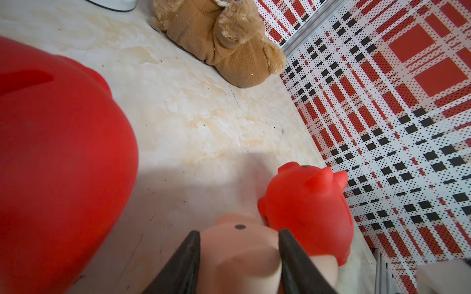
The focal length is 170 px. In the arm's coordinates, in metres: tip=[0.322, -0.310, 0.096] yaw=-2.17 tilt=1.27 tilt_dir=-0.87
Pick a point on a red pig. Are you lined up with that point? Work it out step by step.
Red pig: pixel (303, 204)
Where the gripper would land, going straight down: (173, 258)
Offset right in the picture ≈ 0.112 m
Offset up in the picture ≈ 0.051 m
Picture right, in the arm's axes = (cos(yaw), sin(yaw)) = (cos(-2.17), sin(-2.17)) = (-0.564, -0.826)
Picture up, in the arm's axes = (-sin(yaw), cos(yaw)) = (0.826, -0.564)
Move = offset right · picture right + offset up · picture up = 0.112 · (-0.564, -0.826) + 0.051 · (0.826, -0.564) = (-0.021, -0.121) m
Goal = tip + move = (0.322, -0.310) + (-0.021, -0.121) = (0.301, -0.431) m
Length of the move = √((-0.021)² + (-0.121)²) = 0.123 m
Lined up (within 0.02 m)? 0.123 ≥ 0.02, so no
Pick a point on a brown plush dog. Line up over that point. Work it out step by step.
Brown plush dog: pixel (216, 29)
Where the gripper would land, going straight down: (173, 258)
Offset right in the picture ≈ -0.039 m (measured in the arm's xy plane; from this camera angle, the point appears right of the landing spot)
Offset up in the picture ≈ 0.249 m
Picture right, in the arm's axes = (cos(yaw), sin(yaw)) = (cos(-2.17), sin(-2.17)) = (-0.564, -0.826)
Picture up, in the arm's axes = (-sin(yaw), cos(yaw)) = (0.826, -0.564)
Move = offset right · picture right + offset up · picture up = -0.039 · (-0.564, -0.826) + 0.249 · (0.826, -0.564) = (0.228, -0.108) m
Goal = tip + move = (0.322, -0.310) + (0.228, -0.108) = (0.550, -0.418) m
Length of the move = √(0.228² + (-0.108)²) = 0.252 m
Lined up before the move (within 0.02 m)? 0.252 ≥ 0.02, so no
